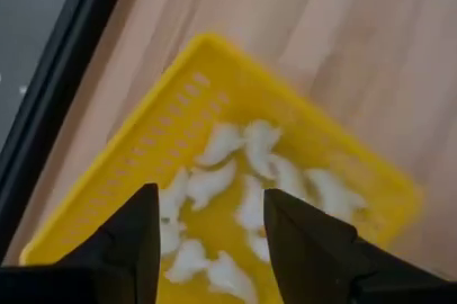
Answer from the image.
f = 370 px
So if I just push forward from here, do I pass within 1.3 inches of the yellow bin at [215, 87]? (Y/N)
Y
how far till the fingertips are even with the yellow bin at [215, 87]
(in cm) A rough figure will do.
~9 centimetres
